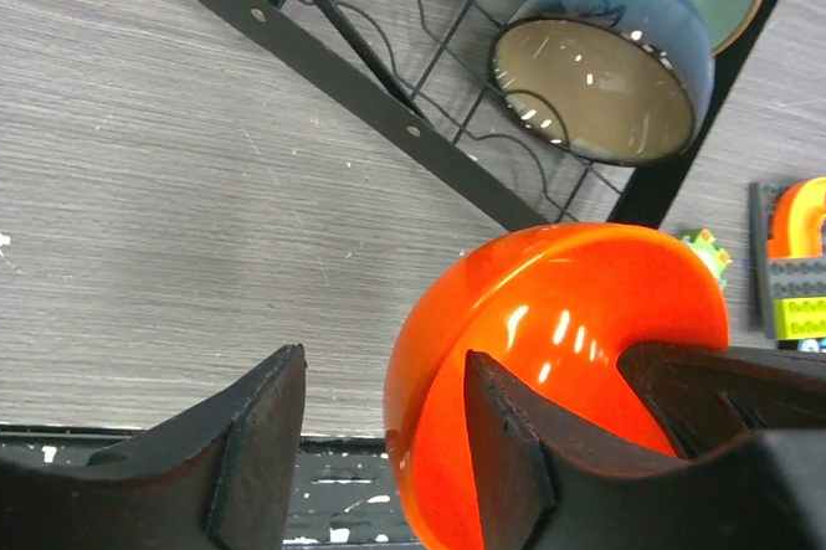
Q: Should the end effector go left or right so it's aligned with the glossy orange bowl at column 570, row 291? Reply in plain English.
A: I'm going with right.
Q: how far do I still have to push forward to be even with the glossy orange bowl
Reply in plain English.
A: Roughly 33 mm.
